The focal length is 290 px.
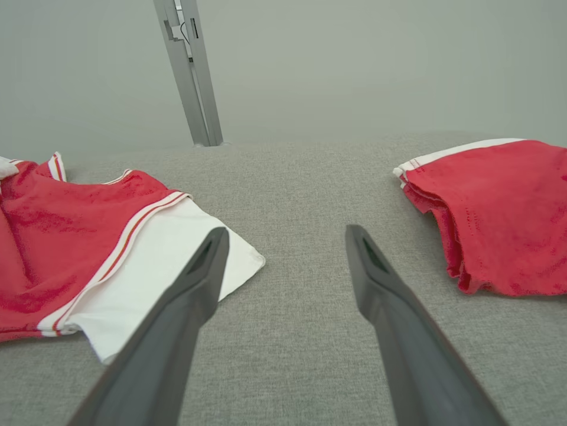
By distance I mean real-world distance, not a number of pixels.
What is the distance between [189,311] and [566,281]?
0.794 ft

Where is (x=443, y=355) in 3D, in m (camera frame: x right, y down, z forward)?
(0.034, 0.030, 0.062)

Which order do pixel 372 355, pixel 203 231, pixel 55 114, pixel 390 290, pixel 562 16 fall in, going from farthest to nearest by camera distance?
pixel 55 114 > pixel 562 16 > pixel 203 231 > pixel 372 355 > pixel 390 290

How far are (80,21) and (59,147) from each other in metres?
0.321

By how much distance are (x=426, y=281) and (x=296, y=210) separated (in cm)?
12.4

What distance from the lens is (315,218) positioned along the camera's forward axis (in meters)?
0.272

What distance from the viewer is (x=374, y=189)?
12.00 inches

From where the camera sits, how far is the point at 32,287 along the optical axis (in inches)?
8.03

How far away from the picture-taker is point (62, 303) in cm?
19.6

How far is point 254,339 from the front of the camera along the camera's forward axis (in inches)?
7.39

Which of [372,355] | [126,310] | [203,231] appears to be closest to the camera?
[372,355]

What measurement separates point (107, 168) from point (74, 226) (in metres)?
0.147

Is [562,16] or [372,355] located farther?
[562,16]

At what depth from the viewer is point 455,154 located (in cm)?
27.4

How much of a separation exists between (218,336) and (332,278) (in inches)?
3.55

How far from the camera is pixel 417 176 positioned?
0.894 feet

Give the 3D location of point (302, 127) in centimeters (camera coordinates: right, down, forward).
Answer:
(4.5, -20.2, 69.6)

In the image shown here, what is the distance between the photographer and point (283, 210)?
28.3 cm

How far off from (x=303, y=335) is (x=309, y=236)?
8.8 centimetres

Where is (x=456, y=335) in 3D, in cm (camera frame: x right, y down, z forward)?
(10.8, 7.6, 18.3)

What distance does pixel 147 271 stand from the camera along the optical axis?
0.224 meters

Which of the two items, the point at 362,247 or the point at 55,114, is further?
the point at 55,114

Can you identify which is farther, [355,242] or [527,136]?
[527,136]
